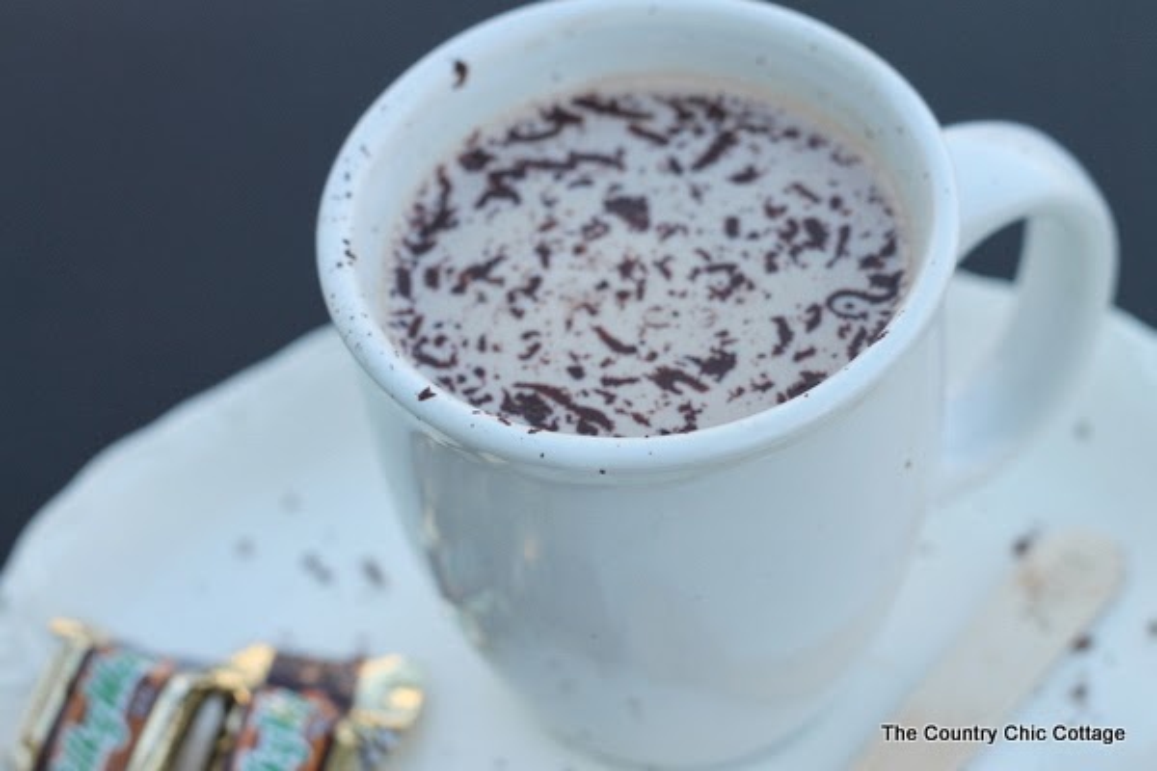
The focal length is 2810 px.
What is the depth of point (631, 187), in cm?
42.2
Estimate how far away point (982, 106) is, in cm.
56.1
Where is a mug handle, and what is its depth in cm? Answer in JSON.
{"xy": [1044, 288], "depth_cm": 43.0}
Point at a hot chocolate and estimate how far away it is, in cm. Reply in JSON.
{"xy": [645, 263], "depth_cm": 40.9}
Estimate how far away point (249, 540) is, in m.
0.477
